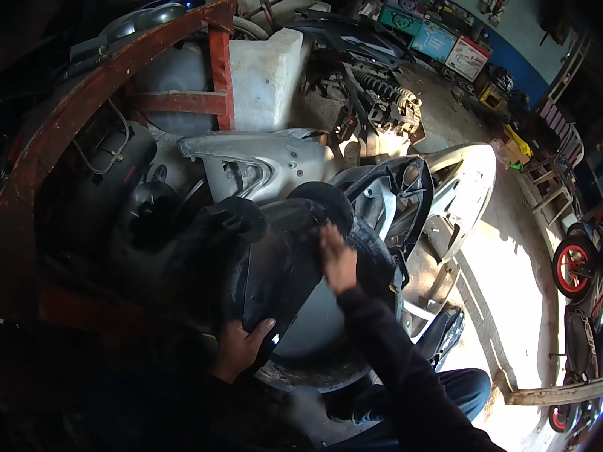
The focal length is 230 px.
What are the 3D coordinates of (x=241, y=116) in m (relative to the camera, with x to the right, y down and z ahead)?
(-0.233, -0.434, 0.823)

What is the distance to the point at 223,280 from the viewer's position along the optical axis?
49.3cm

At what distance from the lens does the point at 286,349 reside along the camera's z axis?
1.766ft

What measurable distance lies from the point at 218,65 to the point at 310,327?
832mm

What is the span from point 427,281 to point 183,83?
1.267 metres

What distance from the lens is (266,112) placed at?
0.797 meters

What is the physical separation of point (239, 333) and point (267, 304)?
0.231ft

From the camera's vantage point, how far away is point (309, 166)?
29.25 inches

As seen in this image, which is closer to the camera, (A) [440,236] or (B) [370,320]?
(B) [370,320]

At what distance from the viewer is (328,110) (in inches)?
45.38

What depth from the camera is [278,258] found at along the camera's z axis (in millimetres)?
401

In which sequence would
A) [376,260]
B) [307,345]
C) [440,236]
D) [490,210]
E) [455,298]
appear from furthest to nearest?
[490,210] → [440,236] → [455,298] → [376,260] → [307,345]

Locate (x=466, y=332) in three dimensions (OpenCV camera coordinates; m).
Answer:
(0.746, 0.466, 0.764)

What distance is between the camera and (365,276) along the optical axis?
2.161 ft

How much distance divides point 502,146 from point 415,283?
5.122 feet

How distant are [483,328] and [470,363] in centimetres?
19.8

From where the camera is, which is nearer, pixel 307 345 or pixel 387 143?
pixel 307 345

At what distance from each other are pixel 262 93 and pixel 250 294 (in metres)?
0.684

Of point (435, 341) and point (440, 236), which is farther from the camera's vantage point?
point (440, 236)

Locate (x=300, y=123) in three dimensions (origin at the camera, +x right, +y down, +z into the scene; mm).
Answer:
(-2, -494, 1049)

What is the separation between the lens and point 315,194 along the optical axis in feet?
2.024

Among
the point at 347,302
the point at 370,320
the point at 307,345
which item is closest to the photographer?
the point at 370,320

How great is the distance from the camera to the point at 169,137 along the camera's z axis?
2.935ft
